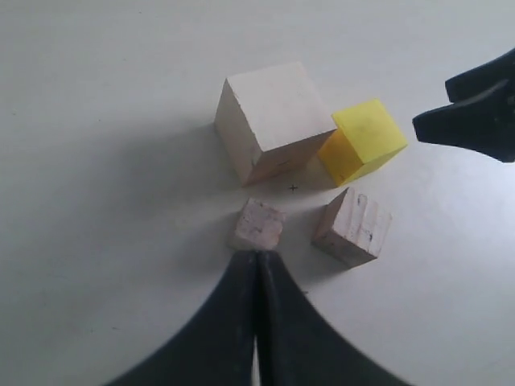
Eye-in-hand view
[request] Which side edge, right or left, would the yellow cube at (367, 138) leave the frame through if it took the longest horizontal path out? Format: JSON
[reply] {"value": "left"}
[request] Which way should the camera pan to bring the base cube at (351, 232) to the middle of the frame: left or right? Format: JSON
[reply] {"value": "right"}
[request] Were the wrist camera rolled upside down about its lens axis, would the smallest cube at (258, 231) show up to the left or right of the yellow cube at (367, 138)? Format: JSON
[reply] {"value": "right"}
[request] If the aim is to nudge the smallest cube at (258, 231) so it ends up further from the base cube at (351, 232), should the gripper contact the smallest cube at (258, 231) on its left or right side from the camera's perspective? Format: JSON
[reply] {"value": "right"}
